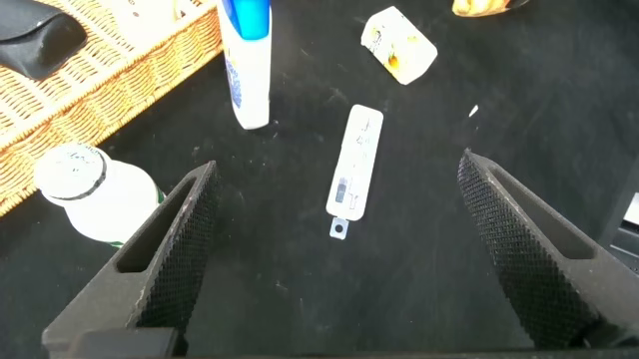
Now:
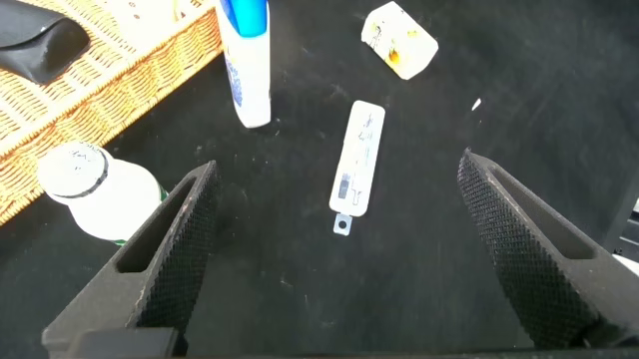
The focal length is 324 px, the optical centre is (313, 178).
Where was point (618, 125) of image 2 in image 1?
[610, 135]
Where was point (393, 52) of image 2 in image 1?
[393, 57]
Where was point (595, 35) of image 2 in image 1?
[590, 45]
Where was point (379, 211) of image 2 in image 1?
[376, 216]
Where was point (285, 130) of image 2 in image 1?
[283, 132]
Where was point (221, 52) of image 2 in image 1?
[220, 52]
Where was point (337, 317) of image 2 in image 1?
[332, 321]
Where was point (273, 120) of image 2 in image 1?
[271, 122]
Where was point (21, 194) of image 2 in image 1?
[13, 192]
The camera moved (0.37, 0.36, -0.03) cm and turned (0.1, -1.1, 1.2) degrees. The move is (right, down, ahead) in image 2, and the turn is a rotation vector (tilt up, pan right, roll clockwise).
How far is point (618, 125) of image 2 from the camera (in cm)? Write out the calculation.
In image 1: (610, 135)
Lens distortion: small
With the camera's turn undone = (610, 135) rotated by (-0.1, 1.1, -1.2) degrees = (621, 128)
Parallax in x = 621 - 618 = 3 px, too small to triangulate
Depth ~ 39.7 cm
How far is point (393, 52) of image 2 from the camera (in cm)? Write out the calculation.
In image 1: (393, 57)
Lens distortion: small
With the camera's turn undone = (393, 57) rotated by (-0.1, 1.1, -1.2) degrees = (397, 55)
Parallax in x = 397 - 393 = 4 px, too small to triangulate
Depth ~ 37.0 cm
